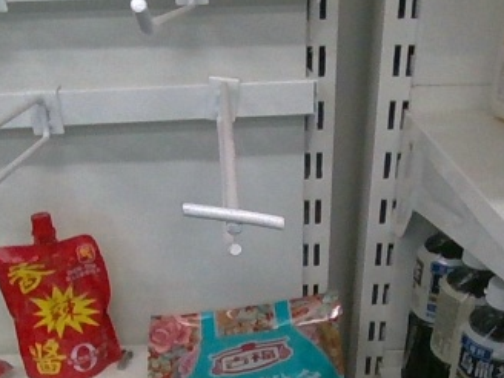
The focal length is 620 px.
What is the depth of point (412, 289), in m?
0.668
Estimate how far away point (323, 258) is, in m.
0.654
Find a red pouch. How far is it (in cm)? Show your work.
Location: (51, 280)
Opposite edges: (11, 313), (108, 280)
Apparent size = sqrt((108 - 11)^2 + (313 - 280)^2) = 102 px
Actual size ≈ 9.4 cm
Depth = focal length * actual size / apparent size = 620 * 9.4 / 102 = 57.1 cm
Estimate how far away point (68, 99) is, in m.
0.503
